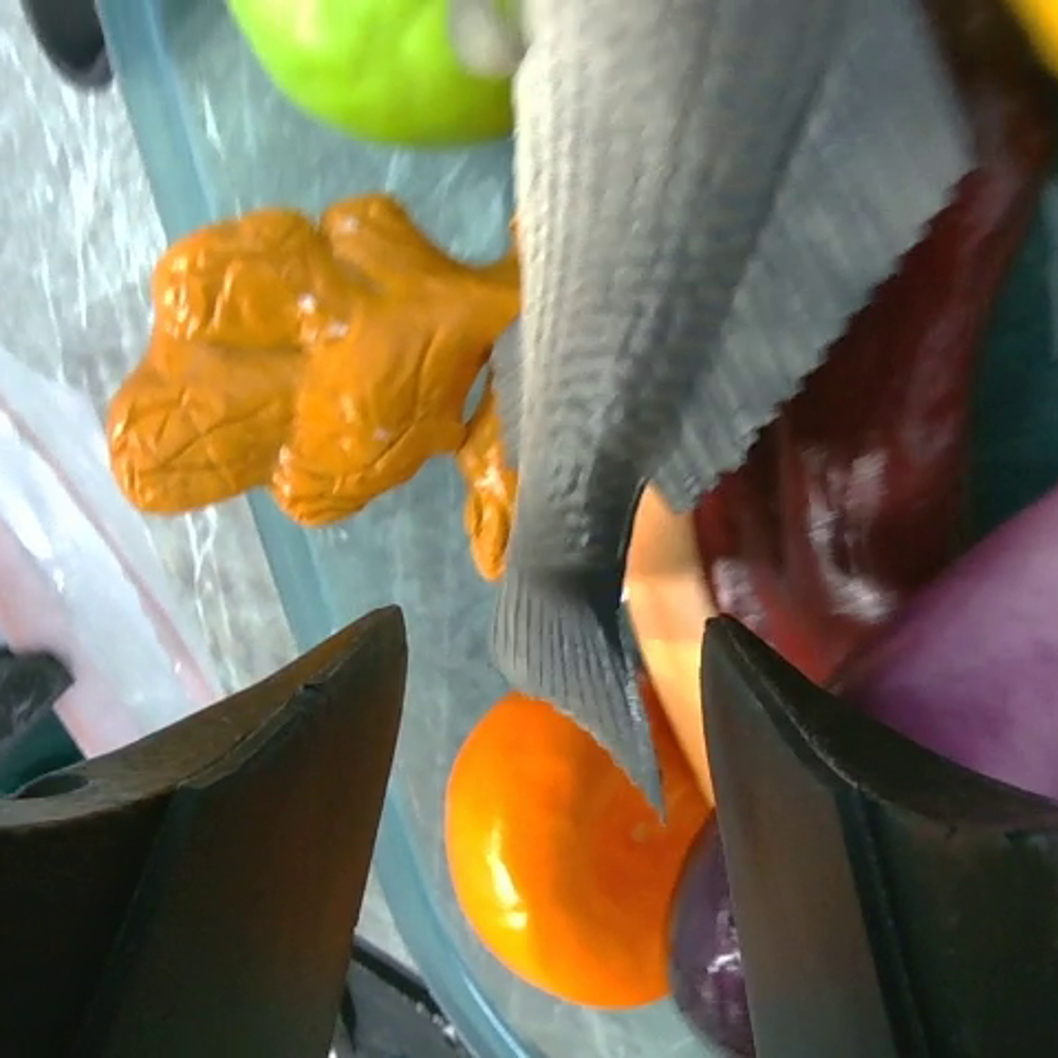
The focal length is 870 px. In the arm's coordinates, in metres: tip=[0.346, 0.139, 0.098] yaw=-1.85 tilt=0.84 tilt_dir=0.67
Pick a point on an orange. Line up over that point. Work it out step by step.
Orange: pixel (552, 847)
Spot straight below the gripper: (579, 614)
Gap right in the picture ~ -0.015 m
Gap up in the picture ~ -0.070 m
Picture right, in the arm's axes = (cos(yaw), sin(yaw)) = (cos(-1.85), sin(-1.85)) = (-0.276, -0.961)
Picture up, in the arm's axes = (-sin(yaw), cos(yaw)) = (0.961, -0.276)
Move = gap right * picture right + gap up * picture up = -0.015 * (-0.276, -0.961) + (-0.070) * (0.961, -0.276) = (-0.063, 0.034) m
Target = tip + move = (0.346, 0.139) + (-0.063, 0.034) = (0.283, 0.173) m
Distance to move = sqrt((-0.063)**2 + 0.034**2) = 0.072 m
Lined up before moving (within 0.02 m)? 0.072 >= 0.02, so no
